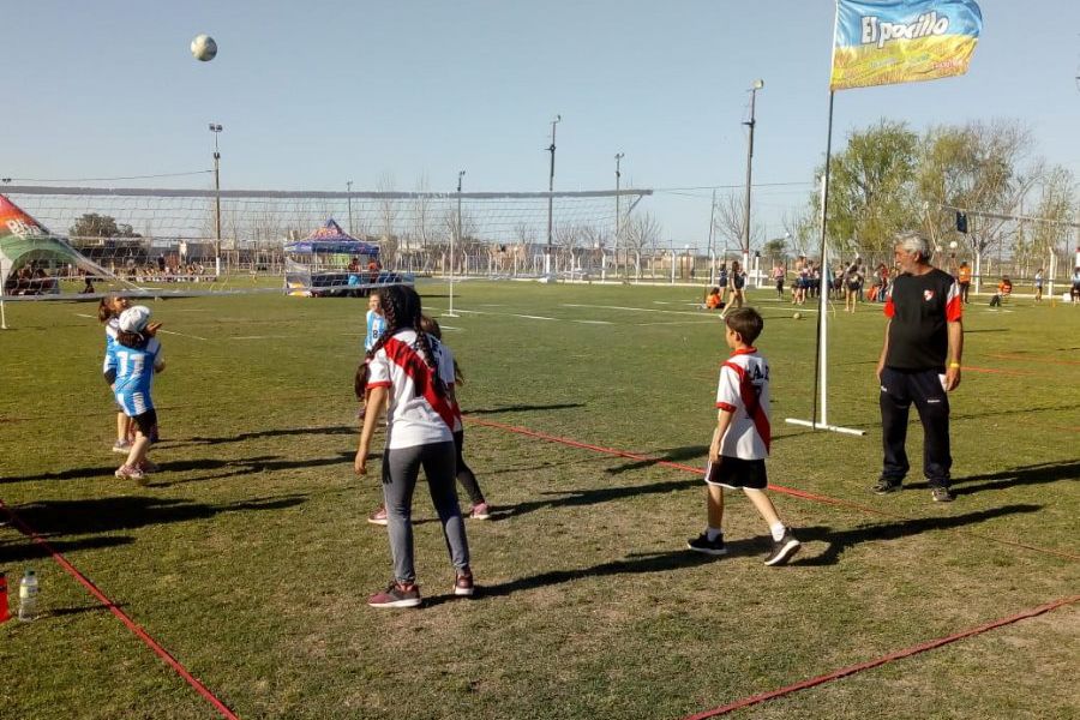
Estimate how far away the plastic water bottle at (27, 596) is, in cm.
498.8
